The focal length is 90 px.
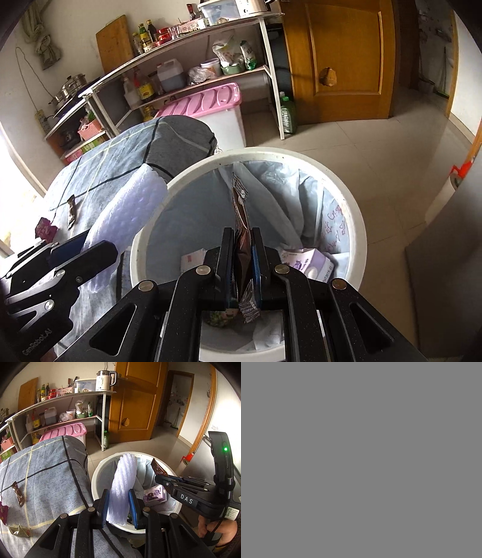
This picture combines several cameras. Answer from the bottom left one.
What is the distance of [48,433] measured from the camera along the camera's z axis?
2.524ft

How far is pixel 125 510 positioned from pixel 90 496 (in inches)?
4.33

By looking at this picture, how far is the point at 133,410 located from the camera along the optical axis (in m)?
1.043

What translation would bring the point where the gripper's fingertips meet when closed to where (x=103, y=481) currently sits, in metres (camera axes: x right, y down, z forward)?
(-0.043, 0.004, 0.119)

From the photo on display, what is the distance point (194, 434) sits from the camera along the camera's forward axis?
5.240ft

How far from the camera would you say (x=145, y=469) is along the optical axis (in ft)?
1.048

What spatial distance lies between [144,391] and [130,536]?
1381 millimetres

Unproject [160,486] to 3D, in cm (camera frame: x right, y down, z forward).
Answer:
(12.5, 5.8, 25.8)

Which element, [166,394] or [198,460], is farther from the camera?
[166,394]

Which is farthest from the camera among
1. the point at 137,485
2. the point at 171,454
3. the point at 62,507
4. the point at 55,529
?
the point at 171,454

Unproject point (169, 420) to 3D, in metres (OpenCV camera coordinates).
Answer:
(1.762, -1.656, 2.574)

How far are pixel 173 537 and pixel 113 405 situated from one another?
1.167 m

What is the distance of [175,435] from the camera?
2.167m

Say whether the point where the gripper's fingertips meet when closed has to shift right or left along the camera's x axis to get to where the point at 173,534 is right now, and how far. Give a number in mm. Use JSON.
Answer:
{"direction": "right", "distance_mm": 38}

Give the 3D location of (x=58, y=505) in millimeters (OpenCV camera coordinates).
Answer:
(-127, 78, 149)

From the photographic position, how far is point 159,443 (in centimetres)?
155.2

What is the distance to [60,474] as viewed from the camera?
0.667ft

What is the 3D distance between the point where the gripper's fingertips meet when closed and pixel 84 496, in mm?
90

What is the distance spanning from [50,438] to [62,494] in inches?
11.99

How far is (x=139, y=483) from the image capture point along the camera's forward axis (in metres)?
0.354

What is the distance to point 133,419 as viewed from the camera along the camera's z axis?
1.146 meters

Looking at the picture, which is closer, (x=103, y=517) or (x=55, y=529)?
(x=55, y=529)

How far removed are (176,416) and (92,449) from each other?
3282 mm

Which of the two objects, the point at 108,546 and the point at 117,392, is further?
the point at 117,392

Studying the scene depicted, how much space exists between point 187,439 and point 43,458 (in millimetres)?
2620

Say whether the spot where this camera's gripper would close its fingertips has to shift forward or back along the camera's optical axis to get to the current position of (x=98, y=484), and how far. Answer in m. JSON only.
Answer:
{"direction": "forward", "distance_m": 0.082}

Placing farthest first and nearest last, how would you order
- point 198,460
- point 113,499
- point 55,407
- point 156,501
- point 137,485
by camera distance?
point 55,407 → point 198,460 → point 137,485 → point 156,501 → point 113,499
